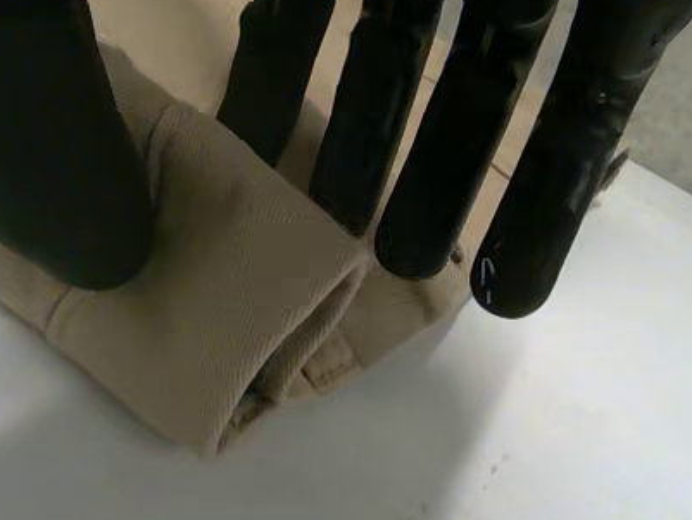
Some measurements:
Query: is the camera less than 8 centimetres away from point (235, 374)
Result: no
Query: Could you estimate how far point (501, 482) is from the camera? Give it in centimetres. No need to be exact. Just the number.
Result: 15
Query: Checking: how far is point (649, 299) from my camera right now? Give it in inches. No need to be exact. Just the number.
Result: 12
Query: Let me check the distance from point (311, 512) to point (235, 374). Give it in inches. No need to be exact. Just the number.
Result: 1
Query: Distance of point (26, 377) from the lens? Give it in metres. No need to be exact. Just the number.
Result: 0.11
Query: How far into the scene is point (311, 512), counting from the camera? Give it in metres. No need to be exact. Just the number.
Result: 0.12
